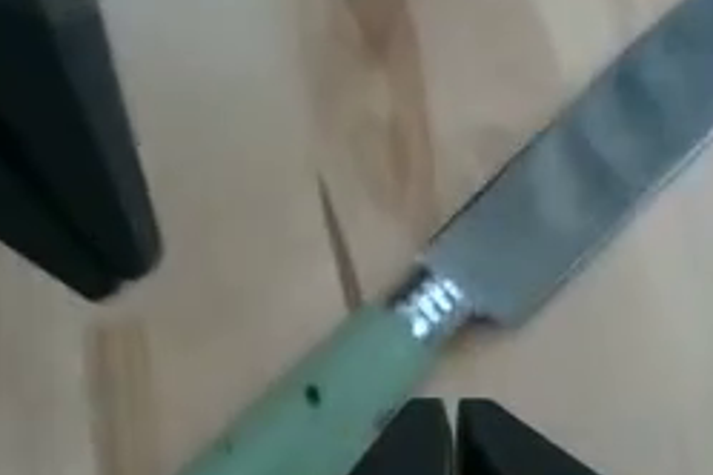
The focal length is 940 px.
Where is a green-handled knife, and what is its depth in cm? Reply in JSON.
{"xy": [325, 424], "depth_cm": 13.5}
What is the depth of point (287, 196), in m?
0.157
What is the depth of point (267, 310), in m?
0.149
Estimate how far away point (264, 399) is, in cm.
14.0
